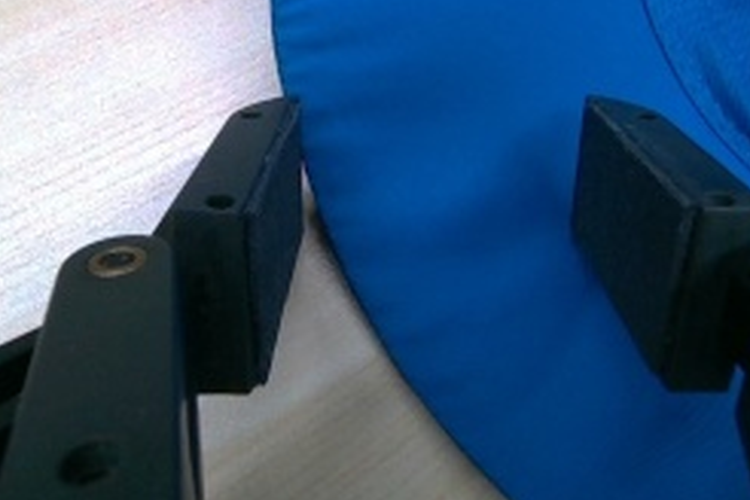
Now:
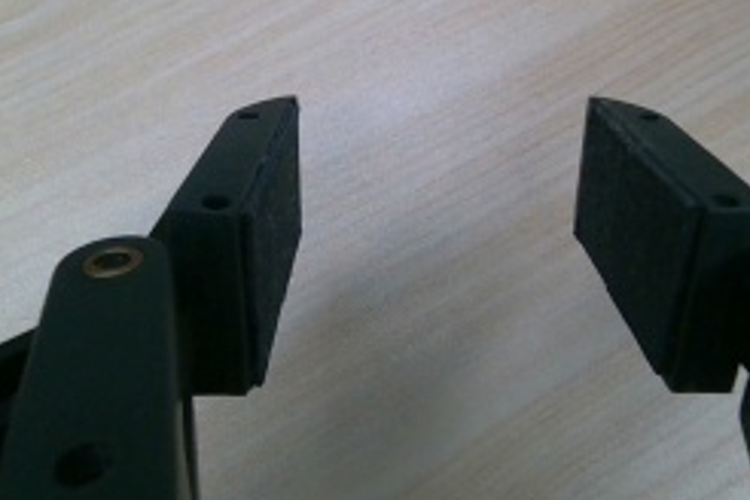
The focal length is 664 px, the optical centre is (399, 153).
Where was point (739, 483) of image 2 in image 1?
hidden
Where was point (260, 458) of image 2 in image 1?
hidden
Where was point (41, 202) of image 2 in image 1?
out of view
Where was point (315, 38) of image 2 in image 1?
out of view
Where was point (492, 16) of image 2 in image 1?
out of view
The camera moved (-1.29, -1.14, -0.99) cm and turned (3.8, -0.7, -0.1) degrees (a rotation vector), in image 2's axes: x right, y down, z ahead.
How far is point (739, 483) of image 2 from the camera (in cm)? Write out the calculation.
Same point in image 1: hidden, so can't triangulate
Depth by eye ≈ 11.1 cm
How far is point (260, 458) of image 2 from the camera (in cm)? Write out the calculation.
Same point in image 1: hidden, so can't triangulate
Depth by eye ≈ 11.1 cm
